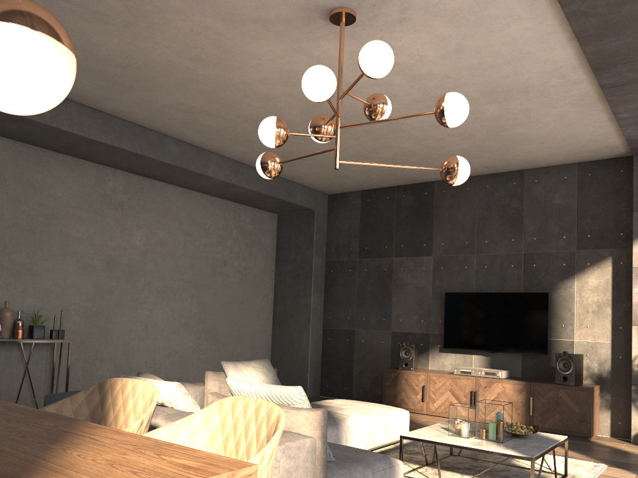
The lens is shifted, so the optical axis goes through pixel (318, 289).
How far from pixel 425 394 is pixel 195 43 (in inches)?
181

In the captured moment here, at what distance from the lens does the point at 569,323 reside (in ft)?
20.4

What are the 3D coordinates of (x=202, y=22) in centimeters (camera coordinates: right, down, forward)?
(-78, -178, 366)

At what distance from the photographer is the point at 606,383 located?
5.96m

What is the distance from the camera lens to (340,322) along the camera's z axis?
808cm

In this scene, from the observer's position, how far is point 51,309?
5691 mm

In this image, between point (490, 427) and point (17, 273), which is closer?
point (490, 427)

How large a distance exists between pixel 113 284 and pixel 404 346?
3553mm

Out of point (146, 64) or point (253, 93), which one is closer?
point (146, 64)

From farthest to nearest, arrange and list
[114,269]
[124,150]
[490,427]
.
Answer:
[114,269]
[124,150]
[490,427]

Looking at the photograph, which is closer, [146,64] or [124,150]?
[146,64]

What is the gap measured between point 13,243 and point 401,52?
13.3 feet

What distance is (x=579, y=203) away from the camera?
247 inches

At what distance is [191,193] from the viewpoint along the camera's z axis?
7.19 meters

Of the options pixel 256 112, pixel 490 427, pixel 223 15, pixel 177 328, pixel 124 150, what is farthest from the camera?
pixel 177 328

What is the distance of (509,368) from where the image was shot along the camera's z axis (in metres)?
6.59

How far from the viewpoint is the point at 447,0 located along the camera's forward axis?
3298 millimetres

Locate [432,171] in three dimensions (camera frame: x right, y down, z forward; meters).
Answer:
(1.42, -1.48, 6.92)

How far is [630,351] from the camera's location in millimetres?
5854

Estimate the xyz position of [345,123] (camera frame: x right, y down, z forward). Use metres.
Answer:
(0.26, -1.63, 5.39)

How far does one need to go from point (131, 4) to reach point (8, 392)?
3838mm

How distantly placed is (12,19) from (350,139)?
197 inches

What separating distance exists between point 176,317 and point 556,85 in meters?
4.94
